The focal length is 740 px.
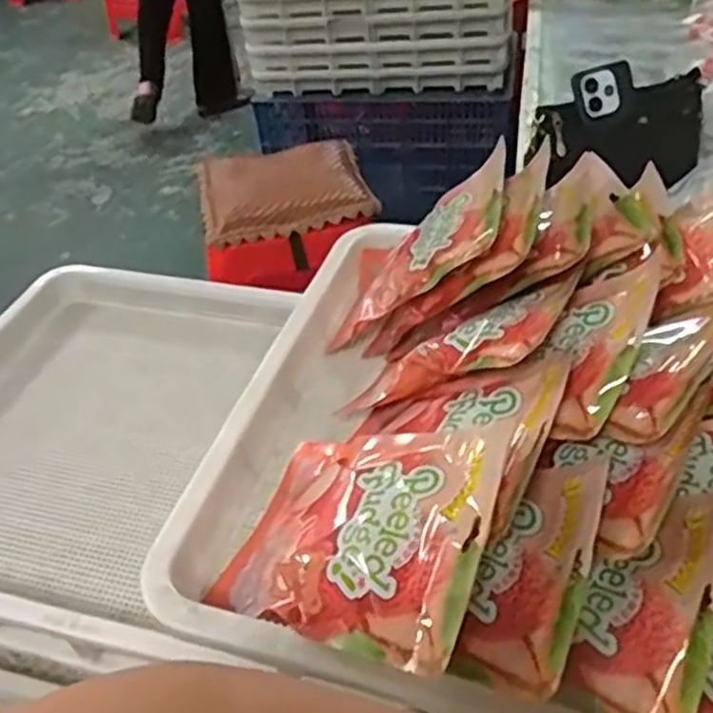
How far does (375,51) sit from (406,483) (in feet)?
5.244

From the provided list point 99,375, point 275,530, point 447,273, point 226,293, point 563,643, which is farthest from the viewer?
point 226,293

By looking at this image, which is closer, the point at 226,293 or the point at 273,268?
the point at 226,293

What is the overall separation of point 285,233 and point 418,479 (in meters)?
0.901

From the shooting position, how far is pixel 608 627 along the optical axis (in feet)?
1.323

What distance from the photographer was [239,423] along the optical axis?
0.599 meters

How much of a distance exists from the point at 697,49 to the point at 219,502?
4.227 feet

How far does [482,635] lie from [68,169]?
2.684 metres

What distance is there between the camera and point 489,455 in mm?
451

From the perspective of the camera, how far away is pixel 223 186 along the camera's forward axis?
1.537 meters

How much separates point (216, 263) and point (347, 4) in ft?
2.671

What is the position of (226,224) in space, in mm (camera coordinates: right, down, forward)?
(-226, -230, 1296)

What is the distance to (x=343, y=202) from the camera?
1.331 metres

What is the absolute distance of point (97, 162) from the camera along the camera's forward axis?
108.27 inches

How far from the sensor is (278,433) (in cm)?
63.9

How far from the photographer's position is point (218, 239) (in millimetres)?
1303

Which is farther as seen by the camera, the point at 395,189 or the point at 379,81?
the point at 395,189

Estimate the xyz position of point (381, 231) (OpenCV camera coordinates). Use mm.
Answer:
(28, -137, 816)

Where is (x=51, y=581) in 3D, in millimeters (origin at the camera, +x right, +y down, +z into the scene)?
(-304, 224, 741)

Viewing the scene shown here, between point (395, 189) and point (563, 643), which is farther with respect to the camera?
point (395, 189)

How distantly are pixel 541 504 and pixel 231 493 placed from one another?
23.7 cm

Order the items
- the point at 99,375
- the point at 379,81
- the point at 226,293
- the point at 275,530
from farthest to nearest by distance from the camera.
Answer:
the point at 379,81 > the point at 226,293 > the point at 99,375 > the point at 275,530

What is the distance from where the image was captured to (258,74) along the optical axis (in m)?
1.924
